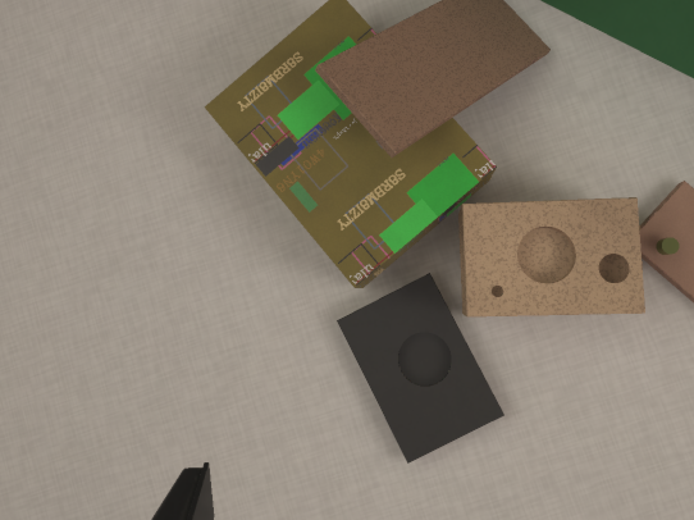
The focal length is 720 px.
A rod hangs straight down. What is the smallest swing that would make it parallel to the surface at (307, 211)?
90°
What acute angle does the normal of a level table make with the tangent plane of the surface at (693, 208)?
90°
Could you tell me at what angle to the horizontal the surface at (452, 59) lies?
33°
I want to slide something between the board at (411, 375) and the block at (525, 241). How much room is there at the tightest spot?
0.5 centimetres
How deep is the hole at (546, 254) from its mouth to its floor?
0.8 centimetres
